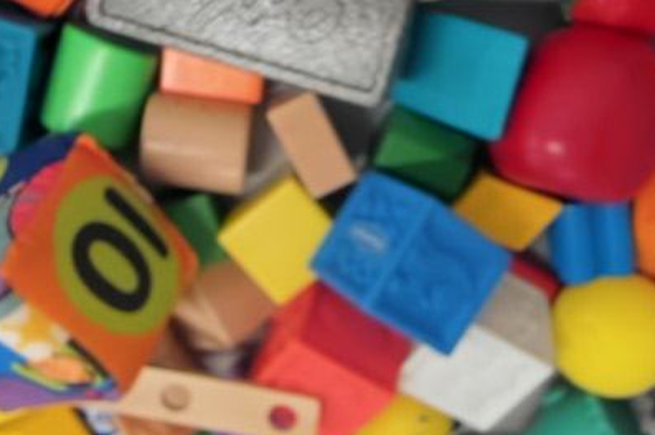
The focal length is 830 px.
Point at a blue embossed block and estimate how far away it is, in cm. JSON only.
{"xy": [400, 254], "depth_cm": 33.7}
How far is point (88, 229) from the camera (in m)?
0.324
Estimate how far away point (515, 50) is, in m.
0.342
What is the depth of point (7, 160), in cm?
33.7
